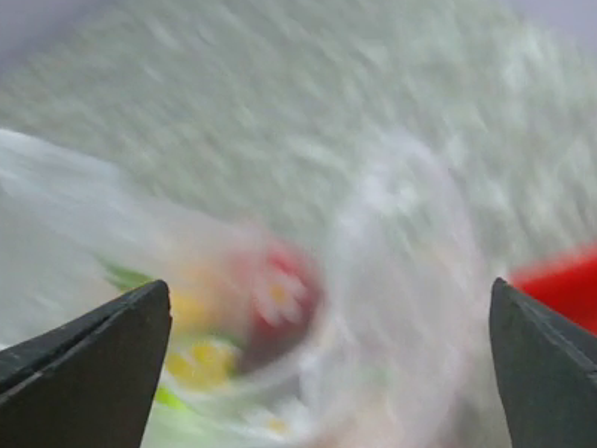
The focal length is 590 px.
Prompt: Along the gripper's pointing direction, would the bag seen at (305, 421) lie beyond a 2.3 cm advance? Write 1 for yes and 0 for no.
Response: 1

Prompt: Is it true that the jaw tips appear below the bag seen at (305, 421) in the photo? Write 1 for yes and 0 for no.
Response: 0

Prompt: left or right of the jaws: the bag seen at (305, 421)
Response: left

